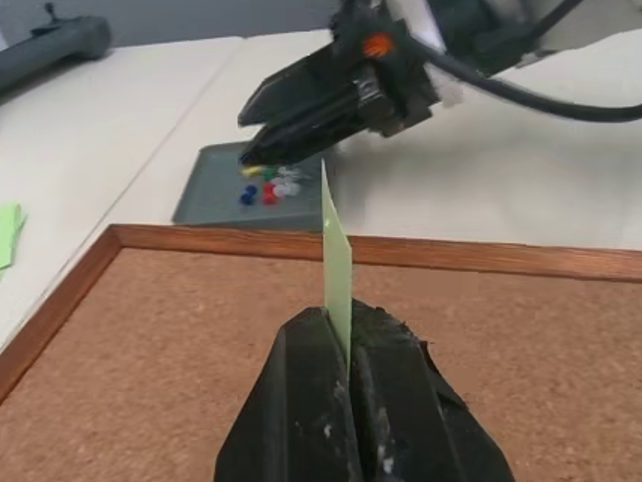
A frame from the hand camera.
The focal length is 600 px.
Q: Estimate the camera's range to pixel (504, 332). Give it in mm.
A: 224 mm
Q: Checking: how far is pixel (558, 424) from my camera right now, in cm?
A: 18.9 cm
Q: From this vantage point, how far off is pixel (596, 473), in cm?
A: 17.4 cm
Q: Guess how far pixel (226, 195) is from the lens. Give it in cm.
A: 33.7 cm
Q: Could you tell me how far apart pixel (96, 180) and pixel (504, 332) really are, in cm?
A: 29.6 cm
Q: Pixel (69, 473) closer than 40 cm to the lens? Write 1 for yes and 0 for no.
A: 1
